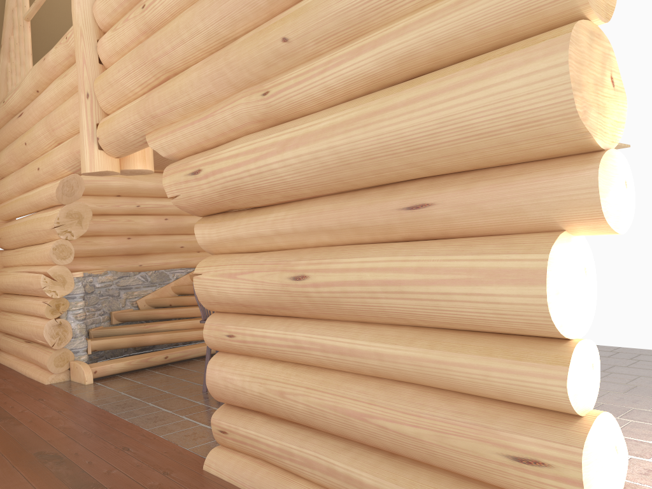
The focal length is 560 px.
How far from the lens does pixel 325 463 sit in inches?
132

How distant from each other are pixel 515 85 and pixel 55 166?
6.49 metres

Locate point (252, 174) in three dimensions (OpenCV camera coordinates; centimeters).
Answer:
(-48, -46, 371)

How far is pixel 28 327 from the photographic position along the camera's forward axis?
27.3 feet

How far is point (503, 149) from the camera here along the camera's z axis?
2452mm

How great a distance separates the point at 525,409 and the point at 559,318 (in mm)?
458

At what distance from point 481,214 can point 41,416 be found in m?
5.55

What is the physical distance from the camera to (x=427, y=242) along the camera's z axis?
9.31 feet

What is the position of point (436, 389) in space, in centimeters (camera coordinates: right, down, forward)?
(56, 73, 284)

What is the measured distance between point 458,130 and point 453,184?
305 mm

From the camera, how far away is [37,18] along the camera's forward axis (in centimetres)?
961

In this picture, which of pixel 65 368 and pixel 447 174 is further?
pixel 65 368

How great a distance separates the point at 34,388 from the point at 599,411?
733 centimetres

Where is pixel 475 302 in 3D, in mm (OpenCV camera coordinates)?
(658, 257, 2488)

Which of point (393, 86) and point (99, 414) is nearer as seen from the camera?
point (393, 86)

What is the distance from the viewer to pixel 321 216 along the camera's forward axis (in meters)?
3.42

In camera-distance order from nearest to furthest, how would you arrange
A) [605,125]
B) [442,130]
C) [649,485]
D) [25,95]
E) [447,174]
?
[605,125], [442,130], [447,174], [649,485], [25,95]

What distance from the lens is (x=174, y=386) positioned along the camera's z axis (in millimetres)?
7135

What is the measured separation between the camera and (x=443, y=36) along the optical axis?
2.64 metres

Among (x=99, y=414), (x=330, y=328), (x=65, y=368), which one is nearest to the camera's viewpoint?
(x=330, y=328)

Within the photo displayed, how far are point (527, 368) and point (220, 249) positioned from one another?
106 inches

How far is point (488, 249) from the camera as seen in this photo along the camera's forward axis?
2.51m

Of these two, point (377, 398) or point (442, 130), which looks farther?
point (377, 398)
